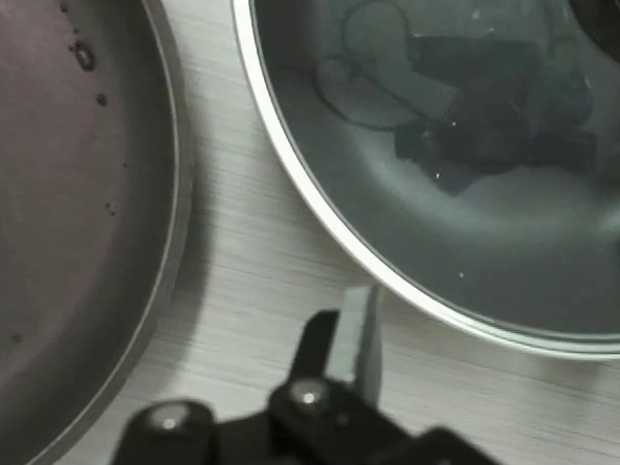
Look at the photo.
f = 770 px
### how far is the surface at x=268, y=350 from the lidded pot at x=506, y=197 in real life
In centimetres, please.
Roughly 13.0 centimetres.

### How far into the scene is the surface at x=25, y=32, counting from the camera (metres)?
Depth: 0.343 metres.

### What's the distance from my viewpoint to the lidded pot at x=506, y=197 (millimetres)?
346 millimetres, roughly.

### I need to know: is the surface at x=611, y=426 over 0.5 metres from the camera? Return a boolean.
False

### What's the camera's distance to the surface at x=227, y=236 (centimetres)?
I'd estimate 35.6 centimetres.

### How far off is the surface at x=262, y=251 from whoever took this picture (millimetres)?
Maybe 357 millimetres.

